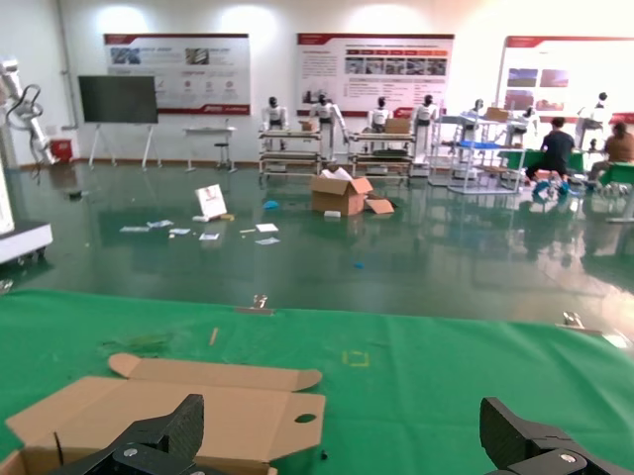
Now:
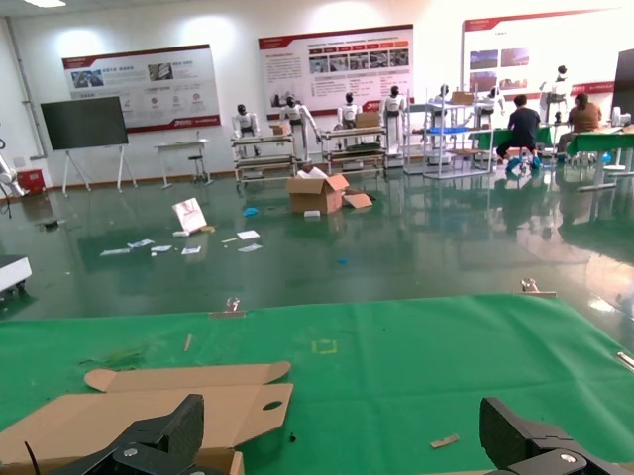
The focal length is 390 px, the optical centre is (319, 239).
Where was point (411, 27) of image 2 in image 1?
[452, 37]
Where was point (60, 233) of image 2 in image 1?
[83, 204]
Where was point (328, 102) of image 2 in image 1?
[359, 104]
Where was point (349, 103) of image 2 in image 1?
[380, 107]
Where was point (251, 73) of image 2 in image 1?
[286, 67]
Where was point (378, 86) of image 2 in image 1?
[412, 93]
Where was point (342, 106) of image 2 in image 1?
[373, 109]
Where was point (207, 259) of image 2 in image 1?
[224, 247]
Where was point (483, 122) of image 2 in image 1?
[515, 141]
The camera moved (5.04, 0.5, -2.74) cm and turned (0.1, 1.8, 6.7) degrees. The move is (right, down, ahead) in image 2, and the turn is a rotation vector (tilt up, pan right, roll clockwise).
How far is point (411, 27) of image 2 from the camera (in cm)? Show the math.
Same point in image 1: (452, 37)
Lens distortion: small
Corrected for the turn = (452, 37) rotated by (-0.1, -1.8, -6.7) degrees = (414, 26)
Disparity in x = 414 − 411 = 3 px, too small to triangulate
Estimated depth ≈ 615.4 cm
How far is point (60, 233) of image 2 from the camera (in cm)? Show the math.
Same point in image 1: (83, 204)
Lens distortion: small
Corrected for the turn = (83, 204) rotated by (-0.1, -1.8, -6.7) degrees = (63, 233)
Disparity in x = 63 − 60 = 3 px, too small to triangulate
Estimated depth ≈ 455.8 cm
